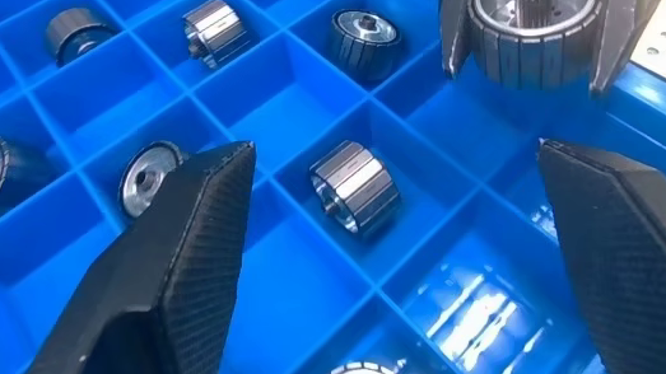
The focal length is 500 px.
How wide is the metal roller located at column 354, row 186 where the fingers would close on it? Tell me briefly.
The true width of the metal roller located at column 354, row 186 is 1.1 inches.

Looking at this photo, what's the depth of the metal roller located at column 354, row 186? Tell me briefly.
The camera is separated from the metal roller located at column 354, row 186 by 7.1 inches.

